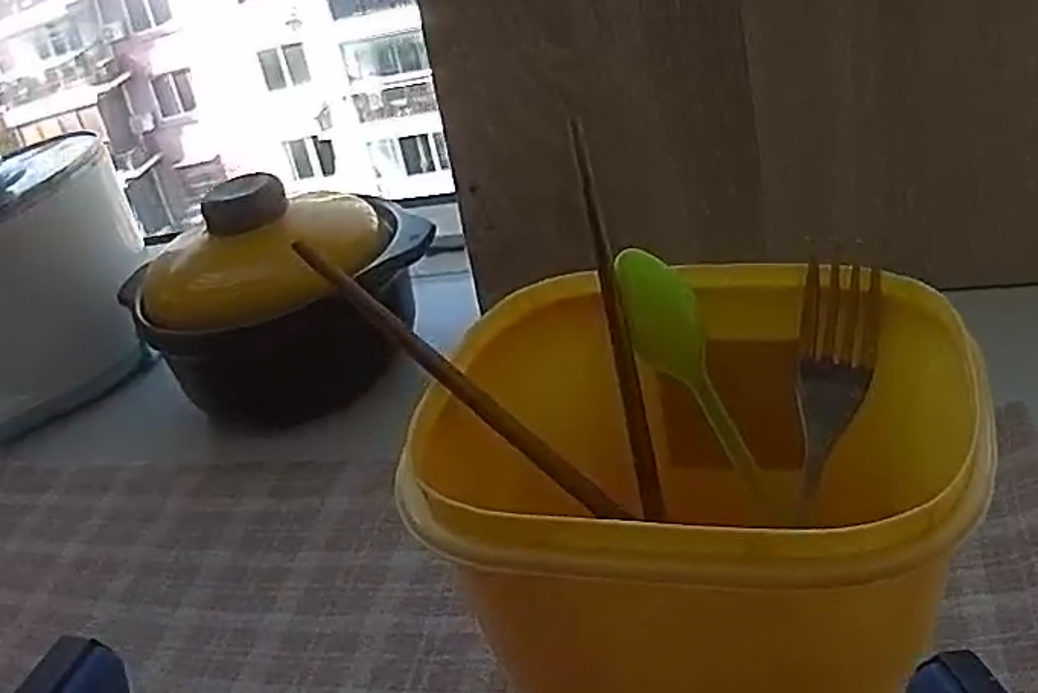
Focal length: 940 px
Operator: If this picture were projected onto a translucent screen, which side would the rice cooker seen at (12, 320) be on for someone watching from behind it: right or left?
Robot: right
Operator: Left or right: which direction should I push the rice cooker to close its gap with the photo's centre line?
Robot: right
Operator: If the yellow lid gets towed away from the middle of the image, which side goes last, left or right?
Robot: right
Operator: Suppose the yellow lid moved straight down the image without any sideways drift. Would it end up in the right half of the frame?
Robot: no
